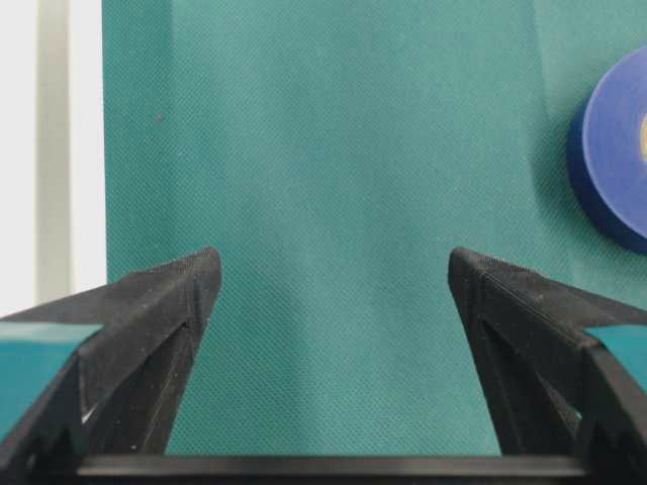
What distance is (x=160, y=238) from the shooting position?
23.4 cm

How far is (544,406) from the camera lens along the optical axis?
0.126 m

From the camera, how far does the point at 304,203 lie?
23.4cm

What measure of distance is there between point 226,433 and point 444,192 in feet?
0.374

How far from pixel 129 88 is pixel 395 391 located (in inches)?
5.92

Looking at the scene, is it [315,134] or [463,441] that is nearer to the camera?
[463,441]

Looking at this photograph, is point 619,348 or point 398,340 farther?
point 398,340

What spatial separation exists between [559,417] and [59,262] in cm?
18.1

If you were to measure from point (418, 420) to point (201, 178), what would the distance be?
116 mm

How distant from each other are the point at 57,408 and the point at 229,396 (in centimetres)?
13.3

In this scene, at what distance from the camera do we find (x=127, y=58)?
25.0 centimetres

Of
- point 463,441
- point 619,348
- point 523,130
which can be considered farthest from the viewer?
point 523,130

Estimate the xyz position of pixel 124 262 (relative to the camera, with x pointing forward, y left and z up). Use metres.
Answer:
(0.232, 0.068, -0.009)

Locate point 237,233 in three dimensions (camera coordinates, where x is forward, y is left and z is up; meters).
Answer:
(0.233, 0.027, 0.002)

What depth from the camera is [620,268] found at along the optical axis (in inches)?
8.77

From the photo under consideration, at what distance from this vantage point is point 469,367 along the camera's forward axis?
0.220 metres

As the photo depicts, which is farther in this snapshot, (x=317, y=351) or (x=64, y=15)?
(x=64, y=15)

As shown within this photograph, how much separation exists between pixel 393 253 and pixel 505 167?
5.2cm

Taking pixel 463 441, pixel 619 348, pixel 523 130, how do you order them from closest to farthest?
pixel 619 348 < pixel 463 441 < pixel 523 130

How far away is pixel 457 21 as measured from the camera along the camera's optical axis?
24.5cm

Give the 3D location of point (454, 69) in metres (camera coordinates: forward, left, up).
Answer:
(0.242, -0.054, 0.064)

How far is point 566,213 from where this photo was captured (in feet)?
0.747

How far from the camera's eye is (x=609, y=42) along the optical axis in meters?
0.240
